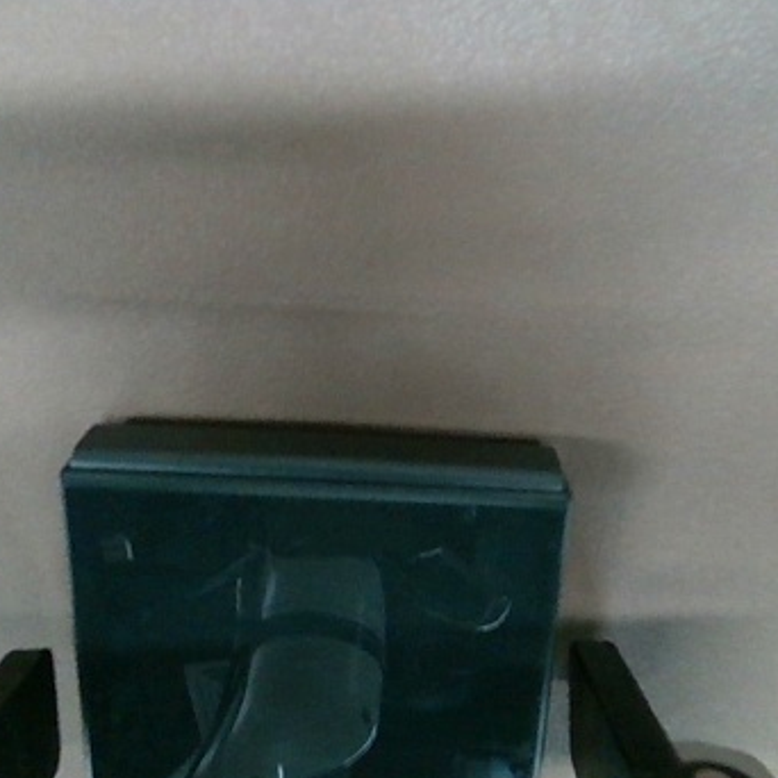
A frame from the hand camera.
Operator: The distance from the gripper fingertips to the phone @ <315, 672> is what? [inches]
Robot: Approximately 1.4 inches
